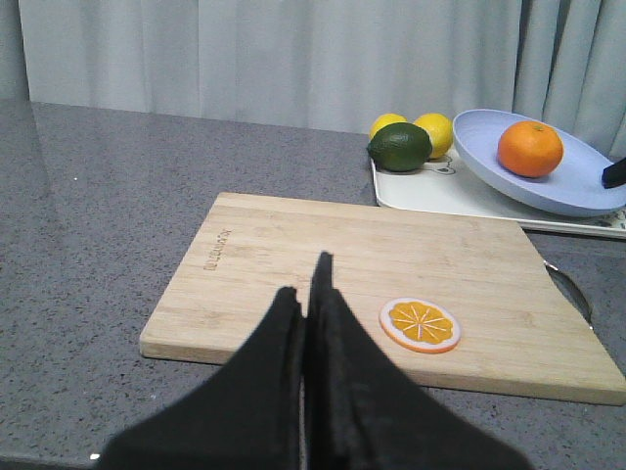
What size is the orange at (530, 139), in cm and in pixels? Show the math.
Real span ≈ 7.2 cm
Edges: (530, 120), (530, 176)
Span in the image = 176 - 120 = 56 px
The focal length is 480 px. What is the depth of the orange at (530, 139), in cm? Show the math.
Depth = focal length × real span / span in the image = 480 × 7.2 / 56 = 61.7 cm
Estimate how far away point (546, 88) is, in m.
0.800
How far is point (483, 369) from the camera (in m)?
0.327
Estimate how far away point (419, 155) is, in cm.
65.2
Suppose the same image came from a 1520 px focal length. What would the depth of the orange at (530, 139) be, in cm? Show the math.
Depth = focal length × real span / span in the image = 1520 × 7.2 / 56 = 195.4 cm
